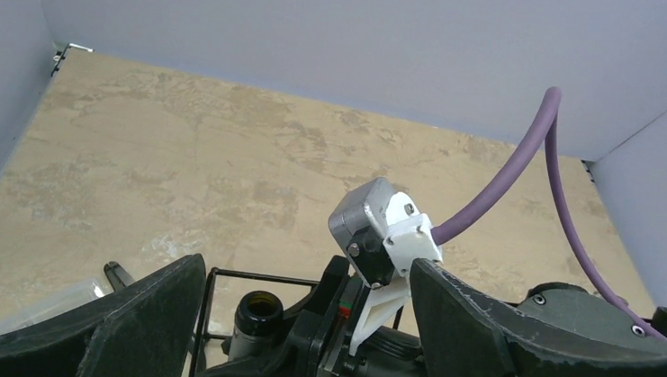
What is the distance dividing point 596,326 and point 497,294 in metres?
0.54

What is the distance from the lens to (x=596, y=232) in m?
0.82

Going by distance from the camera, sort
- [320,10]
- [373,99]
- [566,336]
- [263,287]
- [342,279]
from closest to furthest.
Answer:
[566,336] → [342,279] → [263,287] → [320,10] → [373,99]

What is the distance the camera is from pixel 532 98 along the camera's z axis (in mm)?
806

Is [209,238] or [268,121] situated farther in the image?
[268,121]

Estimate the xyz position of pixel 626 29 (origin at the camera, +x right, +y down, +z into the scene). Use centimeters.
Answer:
(51.2, -27.9, 69.2)

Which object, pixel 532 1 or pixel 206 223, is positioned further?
pixel 532 1

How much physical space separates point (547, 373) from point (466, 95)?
31.47 inches

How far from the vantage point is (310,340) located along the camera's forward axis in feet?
0.60

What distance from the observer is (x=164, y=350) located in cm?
10.5

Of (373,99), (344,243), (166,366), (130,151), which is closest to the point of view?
(166,366)

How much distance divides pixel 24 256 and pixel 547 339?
55.4cm

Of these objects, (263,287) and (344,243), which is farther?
(263,287)

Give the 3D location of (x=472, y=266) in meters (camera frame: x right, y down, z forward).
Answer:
(0.234, 0.133, 0.657)

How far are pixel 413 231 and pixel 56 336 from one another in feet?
0.39

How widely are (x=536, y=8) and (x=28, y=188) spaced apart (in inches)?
31.85

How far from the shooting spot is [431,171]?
758 millimetres

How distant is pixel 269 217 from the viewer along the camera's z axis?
58.5 cm

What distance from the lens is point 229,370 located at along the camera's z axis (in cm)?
23.3

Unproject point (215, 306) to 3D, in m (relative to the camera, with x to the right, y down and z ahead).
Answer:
(-0.151, 0.150, 0.487)

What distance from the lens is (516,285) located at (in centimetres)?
66.4

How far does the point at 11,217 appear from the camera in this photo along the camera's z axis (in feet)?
1.53

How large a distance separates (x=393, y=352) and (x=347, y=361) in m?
0.03
